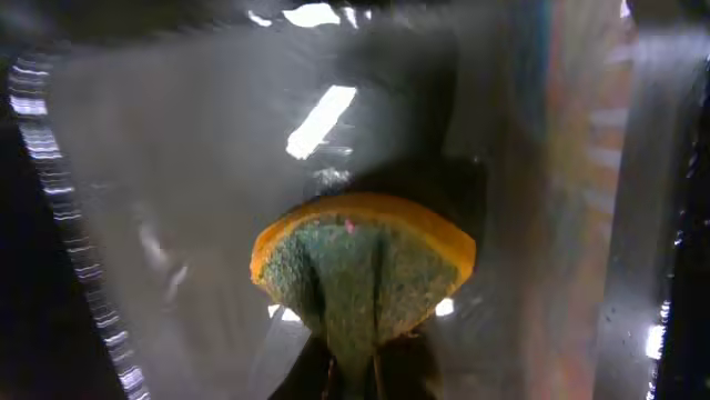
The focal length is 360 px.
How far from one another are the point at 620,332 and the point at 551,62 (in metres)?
0.082

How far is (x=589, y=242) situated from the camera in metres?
0.099

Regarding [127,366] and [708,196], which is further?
[127,366]

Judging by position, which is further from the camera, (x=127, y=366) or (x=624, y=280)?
(x=127, y=366)

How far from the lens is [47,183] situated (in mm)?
111

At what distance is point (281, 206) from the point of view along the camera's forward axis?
0.105 metres

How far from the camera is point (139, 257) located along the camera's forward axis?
0.384 ft

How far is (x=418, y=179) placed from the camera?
100 mm

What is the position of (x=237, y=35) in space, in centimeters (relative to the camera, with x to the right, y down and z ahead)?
(-2.9, -4.2, 9.1)

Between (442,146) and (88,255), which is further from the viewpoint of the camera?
(88,255)

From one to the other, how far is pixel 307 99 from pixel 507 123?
0.052 m

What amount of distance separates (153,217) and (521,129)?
11.0 cm

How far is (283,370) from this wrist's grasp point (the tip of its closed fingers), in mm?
45

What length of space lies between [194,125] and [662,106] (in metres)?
0.120

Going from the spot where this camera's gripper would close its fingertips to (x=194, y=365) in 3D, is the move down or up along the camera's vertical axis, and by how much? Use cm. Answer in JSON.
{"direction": "down", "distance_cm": 2.5}

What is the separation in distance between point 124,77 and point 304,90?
5.0 centimetres

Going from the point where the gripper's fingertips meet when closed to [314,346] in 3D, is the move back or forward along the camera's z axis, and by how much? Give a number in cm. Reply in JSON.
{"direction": "back", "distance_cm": 2.2}

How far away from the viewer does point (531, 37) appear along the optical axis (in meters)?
0.085

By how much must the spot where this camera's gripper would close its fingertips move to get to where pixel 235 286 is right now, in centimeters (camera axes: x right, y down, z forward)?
(-3.7, -0.7, 2.1)

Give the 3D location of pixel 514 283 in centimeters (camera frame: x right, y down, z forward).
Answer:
(4.7, 2.5, 10.4)

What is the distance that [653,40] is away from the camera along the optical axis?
0.082 meters

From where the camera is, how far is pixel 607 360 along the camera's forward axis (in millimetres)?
110

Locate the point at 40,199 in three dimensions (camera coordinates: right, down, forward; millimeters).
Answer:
(-97, 0, 111)

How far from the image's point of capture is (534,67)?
0.087m

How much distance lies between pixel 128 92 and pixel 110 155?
0.020m
